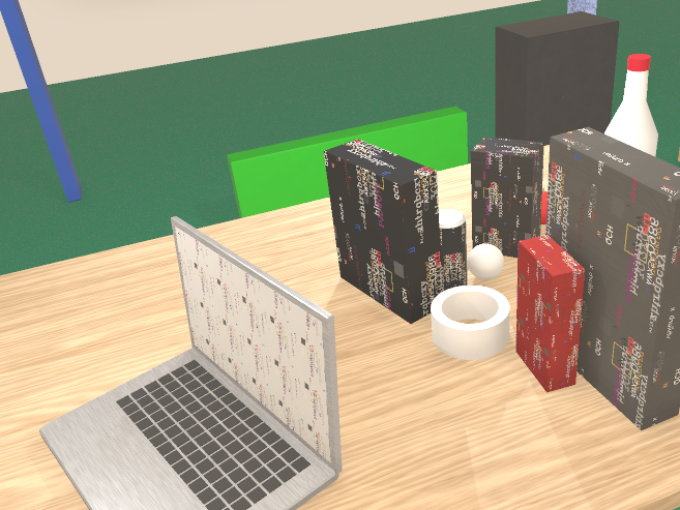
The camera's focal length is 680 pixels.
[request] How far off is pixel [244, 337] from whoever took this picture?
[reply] 31.8 inches
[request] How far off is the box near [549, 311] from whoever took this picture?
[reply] 29.8 inches
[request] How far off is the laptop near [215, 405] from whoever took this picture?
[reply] 33.4 inches
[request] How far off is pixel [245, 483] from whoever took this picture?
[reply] 29.0 inches
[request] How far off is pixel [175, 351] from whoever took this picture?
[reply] 38.5 inches
